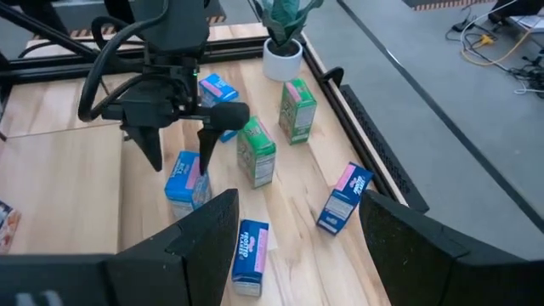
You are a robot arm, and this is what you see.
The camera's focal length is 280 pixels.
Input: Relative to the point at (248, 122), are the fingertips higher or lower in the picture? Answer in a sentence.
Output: In the picture, the fingertips appear lower than the point at (248, 122).
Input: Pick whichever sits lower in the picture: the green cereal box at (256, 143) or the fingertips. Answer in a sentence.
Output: In the picture, the fingertips appear lower than the green cereal box at (256, 143).
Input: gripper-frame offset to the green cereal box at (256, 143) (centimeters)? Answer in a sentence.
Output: Using the gripper's own axes, the move from the fingertips to the green cereal box at (256, 143) is 4.3 centimetres to the left, 8.4 centimetres down and 33.2 centimetres forward.
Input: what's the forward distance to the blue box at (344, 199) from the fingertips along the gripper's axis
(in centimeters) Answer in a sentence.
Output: Depth-wise, along the approach, the blue box at (344, 199) lies in front of the fingers by 26.5 centimetres.
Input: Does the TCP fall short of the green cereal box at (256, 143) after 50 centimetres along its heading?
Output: No
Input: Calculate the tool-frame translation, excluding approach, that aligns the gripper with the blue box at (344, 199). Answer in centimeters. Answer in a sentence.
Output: The in-plane displacement from the gripper axis to the blue box at (344, 199) amounts to 9.1 centimetres to the right and 15.0 centimetres down.
